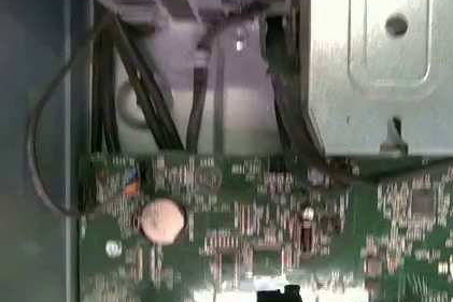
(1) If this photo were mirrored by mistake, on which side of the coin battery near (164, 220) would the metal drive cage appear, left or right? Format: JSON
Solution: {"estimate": "left"}
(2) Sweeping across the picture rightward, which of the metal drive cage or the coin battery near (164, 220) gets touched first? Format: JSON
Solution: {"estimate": "the coin battery"}
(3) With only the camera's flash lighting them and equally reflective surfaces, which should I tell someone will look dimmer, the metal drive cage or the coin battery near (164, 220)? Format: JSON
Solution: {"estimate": "the coin battery"}
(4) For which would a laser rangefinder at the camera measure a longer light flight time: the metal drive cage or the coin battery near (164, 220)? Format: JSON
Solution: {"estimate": "the coin battery"}
